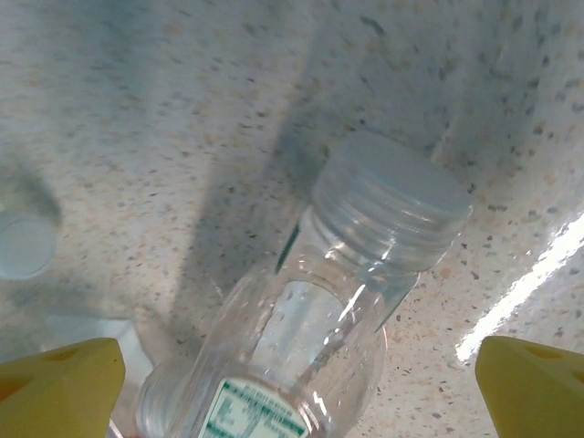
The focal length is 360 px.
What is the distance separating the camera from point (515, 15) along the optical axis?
0.093m

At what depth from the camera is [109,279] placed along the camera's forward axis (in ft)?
0.682

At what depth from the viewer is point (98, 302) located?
22.3cm

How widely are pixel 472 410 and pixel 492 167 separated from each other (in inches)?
4.43

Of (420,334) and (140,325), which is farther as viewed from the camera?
(140,325)

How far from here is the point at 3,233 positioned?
16.2cm

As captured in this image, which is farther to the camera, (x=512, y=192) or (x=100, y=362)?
(x=512, y=192)

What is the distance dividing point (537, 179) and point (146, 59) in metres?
0.142

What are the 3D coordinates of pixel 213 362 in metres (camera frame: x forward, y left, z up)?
(0.122, 0.027, -0.048)

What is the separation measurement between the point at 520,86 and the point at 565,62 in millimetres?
11

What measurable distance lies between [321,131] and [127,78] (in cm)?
8.3

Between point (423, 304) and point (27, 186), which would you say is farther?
point (27, 186)

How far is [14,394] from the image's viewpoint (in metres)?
0.063

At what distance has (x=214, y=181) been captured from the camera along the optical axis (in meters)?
0.150

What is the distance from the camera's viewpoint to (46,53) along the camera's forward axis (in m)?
0.150

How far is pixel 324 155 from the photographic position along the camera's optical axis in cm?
12.8

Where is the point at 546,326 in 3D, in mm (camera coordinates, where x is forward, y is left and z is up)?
(128, -91, -37)
